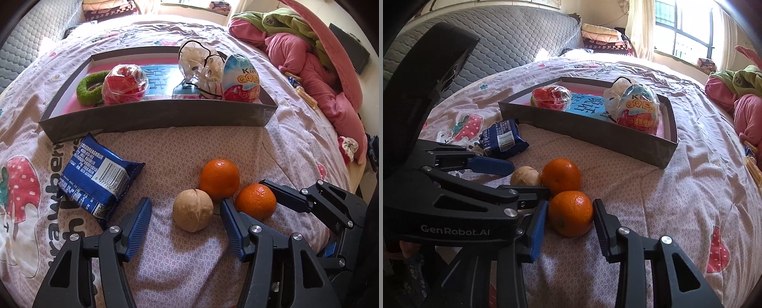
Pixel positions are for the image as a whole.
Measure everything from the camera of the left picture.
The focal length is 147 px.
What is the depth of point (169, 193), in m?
0.125
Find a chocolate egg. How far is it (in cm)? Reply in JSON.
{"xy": [240, 78], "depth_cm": 13.2}
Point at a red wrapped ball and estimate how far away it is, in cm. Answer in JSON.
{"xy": [124, 84], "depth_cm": 11.2}
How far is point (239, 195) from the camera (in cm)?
11.5
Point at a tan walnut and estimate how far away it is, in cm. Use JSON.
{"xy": [193, 211], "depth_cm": 9.8}
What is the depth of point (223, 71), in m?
0.139
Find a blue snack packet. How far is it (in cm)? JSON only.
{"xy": [99, 180], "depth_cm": 9.6}
